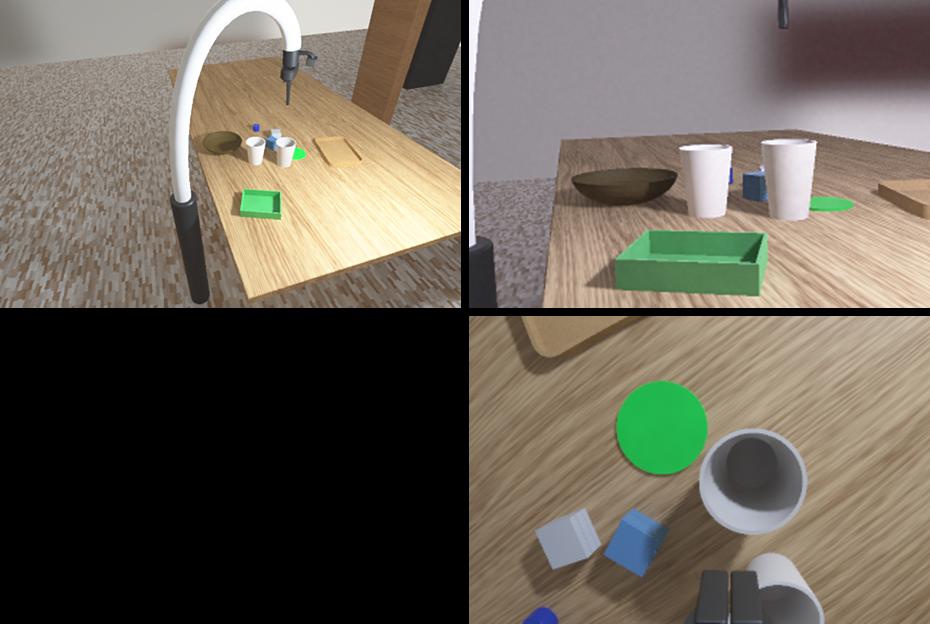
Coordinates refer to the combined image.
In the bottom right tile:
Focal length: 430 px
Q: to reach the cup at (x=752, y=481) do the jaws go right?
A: Yes
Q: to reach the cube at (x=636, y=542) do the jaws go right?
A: No
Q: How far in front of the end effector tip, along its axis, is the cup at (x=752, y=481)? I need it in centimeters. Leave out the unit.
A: 24.8
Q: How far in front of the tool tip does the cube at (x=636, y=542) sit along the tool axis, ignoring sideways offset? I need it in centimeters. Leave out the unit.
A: 21.5
